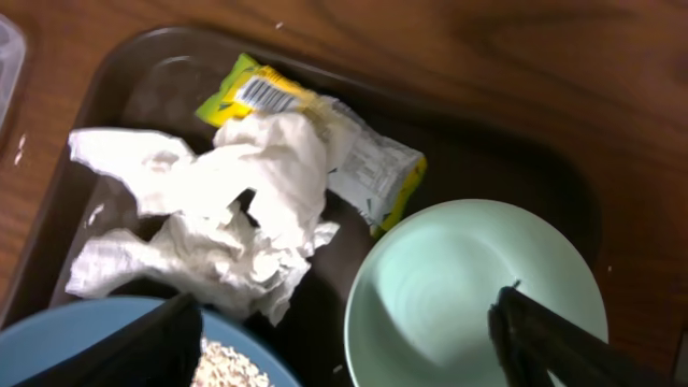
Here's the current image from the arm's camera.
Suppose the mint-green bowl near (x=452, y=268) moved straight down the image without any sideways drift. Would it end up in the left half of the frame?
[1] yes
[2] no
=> 2
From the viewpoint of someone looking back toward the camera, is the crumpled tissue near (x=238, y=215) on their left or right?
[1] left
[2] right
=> 2
